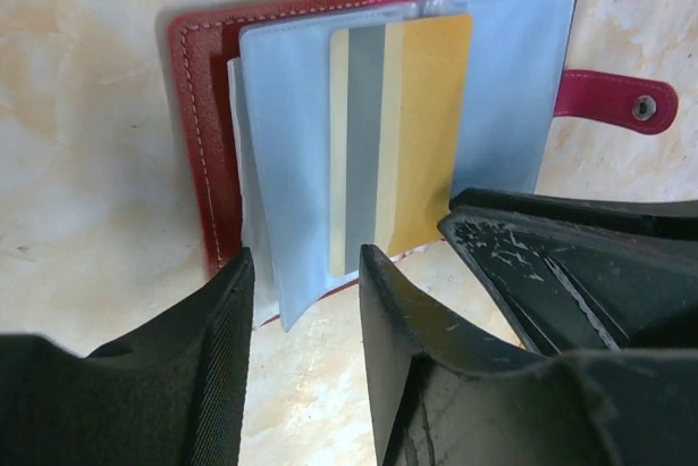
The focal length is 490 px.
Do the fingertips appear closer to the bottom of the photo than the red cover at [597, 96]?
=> yes
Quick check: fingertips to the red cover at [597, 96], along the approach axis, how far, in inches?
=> 3.0 inches
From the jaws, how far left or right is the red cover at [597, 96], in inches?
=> 4.6 inches to the right
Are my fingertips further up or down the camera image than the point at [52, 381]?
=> up
